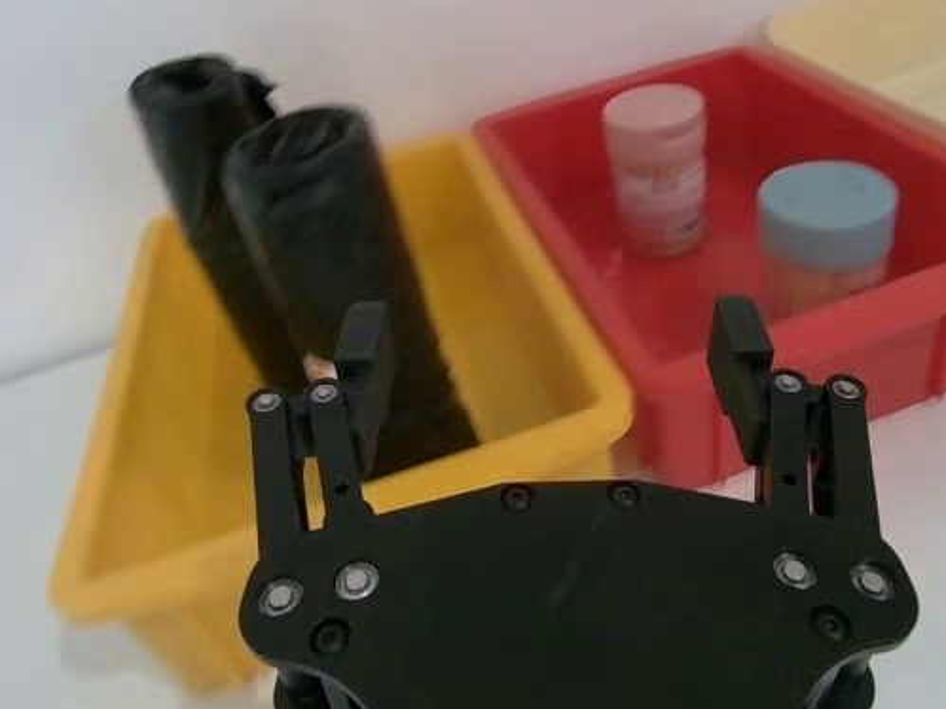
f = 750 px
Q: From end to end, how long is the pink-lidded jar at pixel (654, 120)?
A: 88 millimetres
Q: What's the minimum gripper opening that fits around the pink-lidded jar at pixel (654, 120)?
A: 47 millimetres
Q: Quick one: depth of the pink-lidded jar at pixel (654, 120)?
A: 366 millimetres
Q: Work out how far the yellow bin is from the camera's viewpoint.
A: 259 millimetres
